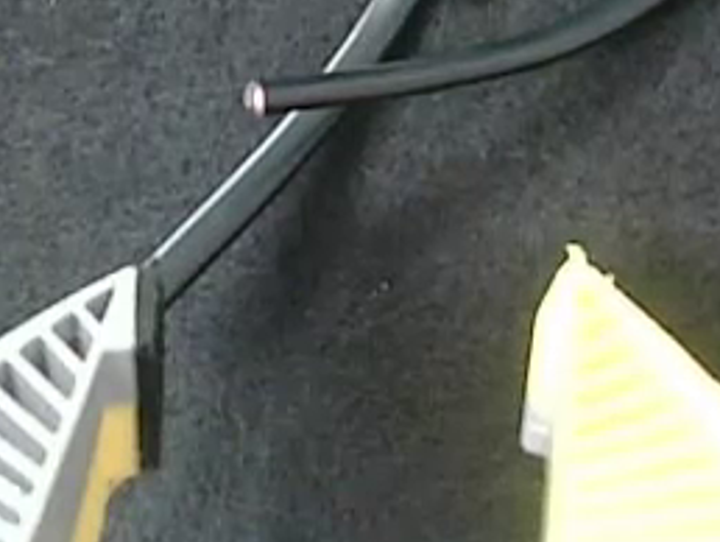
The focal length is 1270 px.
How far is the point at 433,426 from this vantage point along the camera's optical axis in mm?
142

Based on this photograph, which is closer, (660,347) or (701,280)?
(660,347)

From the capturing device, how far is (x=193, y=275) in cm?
14.3

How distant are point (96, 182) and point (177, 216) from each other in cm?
1.1

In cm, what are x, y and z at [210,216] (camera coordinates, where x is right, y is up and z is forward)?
(-1.7, 0.6, 14.3)

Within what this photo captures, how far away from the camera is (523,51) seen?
13.6cm

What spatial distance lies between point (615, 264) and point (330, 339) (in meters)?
0.031

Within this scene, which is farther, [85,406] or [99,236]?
[99,236]

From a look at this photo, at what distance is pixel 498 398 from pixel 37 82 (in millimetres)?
64

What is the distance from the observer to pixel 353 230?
0.143 meters

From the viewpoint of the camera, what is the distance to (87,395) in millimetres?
106

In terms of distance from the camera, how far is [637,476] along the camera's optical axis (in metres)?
0.102

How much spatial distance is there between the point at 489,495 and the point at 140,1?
6.8cm

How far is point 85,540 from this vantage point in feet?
0.345

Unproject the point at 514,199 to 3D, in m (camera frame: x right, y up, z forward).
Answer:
(0.017, 0.008, 0.140)

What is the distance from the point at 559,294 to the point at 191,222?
0.142 ft

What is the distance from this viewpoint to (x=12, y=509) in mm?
95

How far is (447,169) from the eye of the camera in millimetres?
141

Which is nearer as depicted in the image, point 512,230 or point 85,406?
point 85,406

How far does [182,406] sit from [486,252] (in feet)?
0.126

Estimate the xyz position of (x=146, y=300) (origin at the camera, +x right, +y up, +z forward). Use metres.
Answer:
(-0.020, -0.003, 0.118)
